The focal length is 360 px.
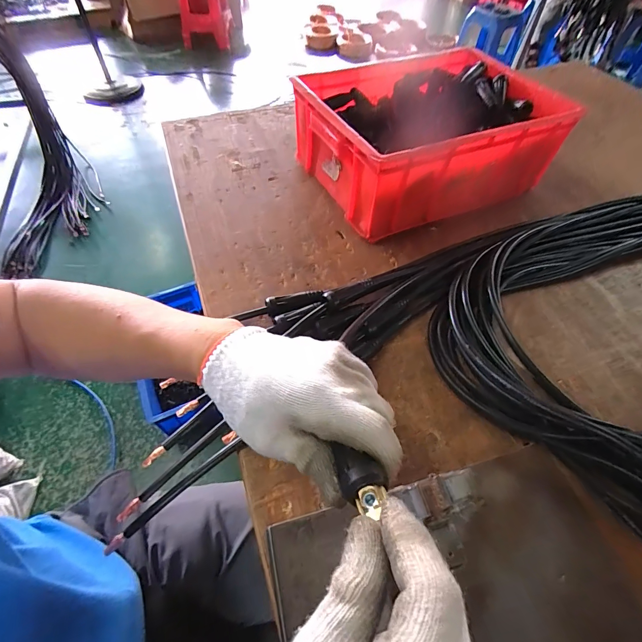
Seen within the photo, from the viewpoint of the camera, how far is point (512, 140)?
0.543m

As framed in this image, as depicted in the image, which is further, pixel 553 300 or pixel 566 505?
pixel 553 300

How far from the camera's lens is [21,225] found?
1.745 m

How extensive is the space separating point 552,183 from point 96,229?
1.905 meters

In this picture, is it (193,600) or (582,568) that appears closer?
(582,568)

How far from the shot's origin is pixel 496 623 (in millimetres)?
294

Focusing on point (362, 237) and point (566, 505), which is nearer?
point (566, 505)

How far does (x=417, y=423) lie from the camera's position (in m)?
0.407

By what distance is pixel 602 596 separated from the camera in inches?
12.16

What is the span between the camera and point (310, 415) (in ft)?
0.712

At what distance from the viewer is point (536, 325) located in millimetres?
491

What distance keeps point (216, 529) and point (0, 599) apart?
23.1 cm

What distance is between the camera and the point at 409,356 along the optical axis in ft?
1.511

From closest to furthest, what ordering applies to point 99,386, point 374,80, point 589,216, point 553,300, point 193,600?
point 193,600 → point 553,300 → point 589,216 → point 374,80 → point 99,386

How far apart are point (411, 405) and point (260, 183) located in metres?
0.492

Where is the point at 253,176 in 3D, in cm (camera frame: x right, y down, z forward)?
(-13.0, -27.7, 68.8)

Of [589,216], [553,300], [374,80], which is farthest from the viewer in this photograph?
[374,80]

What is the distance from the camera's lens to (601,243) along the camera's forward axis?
57.2 centimetres

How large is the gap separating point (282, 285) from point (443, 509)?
1.124ft

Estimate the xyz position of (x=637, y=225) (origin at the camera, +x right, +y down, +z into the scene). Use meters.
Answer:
(0.515, -0.155, 0.583)

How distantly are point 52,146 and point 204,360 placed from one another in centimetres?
259.6

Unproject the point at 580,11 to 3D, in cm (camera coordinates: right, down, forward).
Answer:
(121.4, -144.8, 167.5)

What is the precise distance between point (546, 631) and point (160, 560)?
38.1 cm
